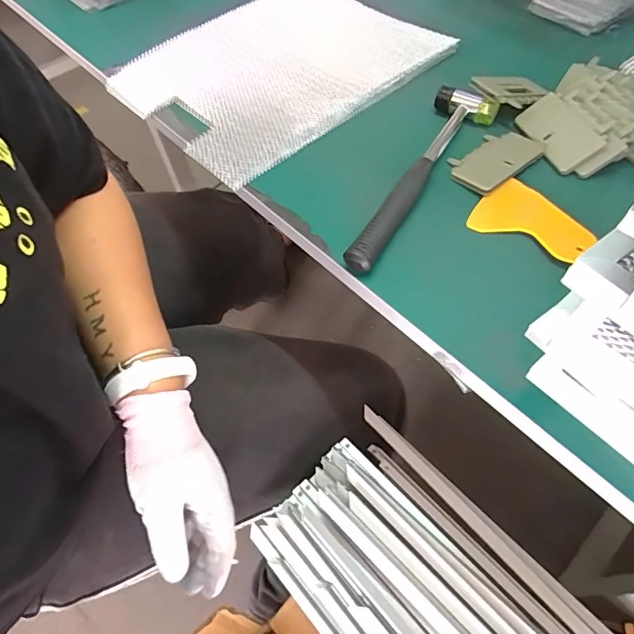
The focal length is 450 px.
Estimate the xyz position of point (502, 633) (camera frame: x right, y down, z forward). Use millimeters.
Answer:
(149, 254, 360)

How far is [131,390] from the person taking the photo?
340 millimetres

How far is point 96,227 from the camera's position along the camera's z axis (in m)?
0.367

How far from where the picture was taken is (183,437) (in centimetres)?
35.3

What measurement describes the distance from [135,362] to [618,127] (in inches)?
17.79

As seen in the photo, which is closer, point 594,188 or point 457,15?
point 594,188

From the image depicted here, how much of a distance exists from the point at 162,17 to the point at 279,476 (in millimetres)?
774

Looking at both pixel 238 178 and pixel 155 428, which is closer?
pixel 155 428

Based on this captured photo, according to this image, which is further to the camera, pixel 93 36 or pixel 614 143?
pixel 93 36

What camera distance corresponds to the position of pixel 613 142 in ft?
1.272

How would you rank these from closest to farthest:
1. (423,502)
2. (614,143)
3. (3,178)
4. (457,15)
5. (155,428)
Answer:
(3,178)
(155,428)
(614,143)
(423,502)
(457,15)

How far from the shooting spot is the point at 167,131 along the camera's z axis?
48.0cm

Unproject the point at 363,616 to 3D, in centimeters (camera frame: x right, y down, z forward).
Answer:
(3.8, 24.5, 36.9)

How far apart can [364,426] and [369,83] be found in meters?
0.376

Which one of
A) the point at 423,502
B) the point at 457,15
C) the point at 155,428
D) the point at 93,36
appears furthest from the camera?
the point at 93,36

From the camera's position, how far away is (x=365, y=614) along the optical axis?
0.369m

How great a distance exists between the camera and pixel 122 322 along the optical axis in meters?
0.358

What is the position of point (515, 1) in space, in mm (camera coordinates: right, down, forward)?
(255, -405, 570)

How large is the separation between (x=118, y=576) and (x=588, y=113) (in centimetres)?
61.8

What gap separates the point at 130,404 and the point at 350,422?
0.243 m

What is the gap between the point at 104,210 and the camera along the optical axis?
374mm

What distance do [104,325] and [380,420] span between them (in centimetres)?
28.9

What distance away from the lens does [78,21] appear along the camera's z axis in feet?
2.462
